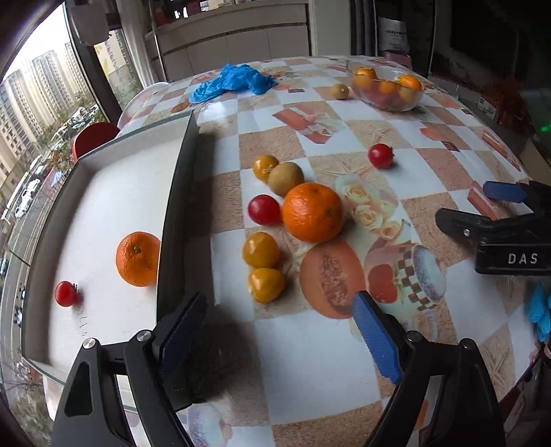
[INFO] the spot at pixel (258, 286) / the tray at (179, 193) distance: 9.9 cm
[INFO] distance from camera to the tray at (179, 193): 15.2 cm
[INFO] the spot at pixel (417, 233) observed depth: 13.4 cm
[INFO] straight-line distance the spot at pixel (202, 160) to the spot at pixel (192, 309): 16.3 cm
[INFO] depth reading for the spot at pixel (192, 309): 9.5 cm
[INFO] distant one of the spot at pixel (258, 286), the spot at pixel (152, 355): the spot at pixel (258, 286)
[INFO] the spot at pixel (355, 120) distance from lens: 21.9 cm
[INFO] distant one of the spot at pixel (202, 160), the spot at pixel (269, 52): the spot at pixel (269, 52)
